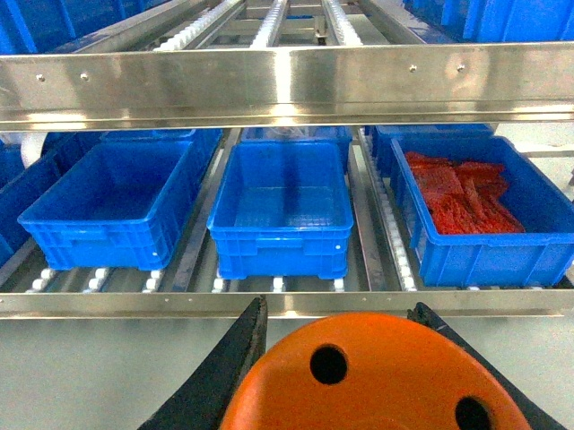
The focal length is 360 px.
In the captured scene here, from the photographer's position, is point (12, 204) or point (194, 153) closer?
point (12, 204)

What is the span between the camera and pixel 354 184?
1.186m

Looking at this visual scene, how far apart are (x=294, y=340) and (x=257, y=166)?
110.6 centimetres

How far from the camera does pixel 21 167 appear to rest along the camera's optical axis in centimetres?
117.8

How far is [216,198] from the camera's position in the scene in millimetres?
875

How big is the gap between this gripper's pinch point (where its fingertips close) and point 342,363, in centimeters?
3.3

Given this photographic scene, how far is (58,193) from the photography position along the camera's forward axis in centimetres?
96.3

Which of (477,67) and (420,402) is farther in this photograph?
(477,67)

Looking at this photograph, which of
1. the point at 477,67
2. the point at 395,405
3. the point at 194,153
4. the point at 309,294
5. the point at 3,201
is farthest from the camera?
the point at 194,153

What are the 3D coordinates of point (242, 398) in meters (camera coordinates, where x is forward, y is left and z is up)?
(0.064, 0.009, -0.032)

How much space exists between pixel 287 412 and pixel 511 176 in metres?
1.187

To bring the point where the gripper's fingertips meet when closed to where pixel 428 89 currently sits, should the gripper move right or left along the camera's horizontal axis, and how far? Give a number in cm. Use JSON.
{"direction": "right", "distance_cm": 16.7}

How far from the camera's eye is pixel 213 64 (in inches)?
17.79

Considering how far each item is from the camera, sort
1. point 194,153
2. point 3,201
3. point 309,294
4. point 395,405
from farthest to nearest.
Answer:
1. point 194,153
2. point 3,201
3. point 309,294
4. point 395,405

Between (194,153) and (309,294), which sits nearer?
(309,294)

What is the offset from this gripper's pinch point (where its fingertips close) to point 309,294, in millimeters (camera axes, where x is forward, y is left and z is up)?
(723, -28, -143)

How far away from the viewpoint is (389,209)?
110.8 centimetres

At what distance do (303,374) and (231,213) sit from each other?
0.975 m

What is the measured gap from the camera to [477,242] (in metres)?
0.744

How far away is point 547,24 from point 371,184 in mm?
788

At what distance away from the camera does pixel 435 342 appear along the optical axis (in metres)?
0.078

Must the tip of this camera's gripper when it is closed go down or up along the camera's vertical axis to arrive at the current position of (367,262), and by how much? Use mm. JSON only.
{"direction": "down", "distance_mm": 79}

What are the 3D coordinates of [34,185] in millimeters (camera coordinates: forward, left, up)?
(1058, 770, 108)

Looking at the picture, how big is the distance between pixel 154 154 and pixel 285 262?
2.072 ft

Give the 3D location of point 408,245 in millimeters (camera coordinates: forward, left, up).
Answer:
(1007, -322, -64)

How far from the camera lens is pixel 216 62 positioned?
1.475 ft

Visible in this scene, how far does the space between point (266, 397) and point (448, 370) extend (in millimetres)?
38
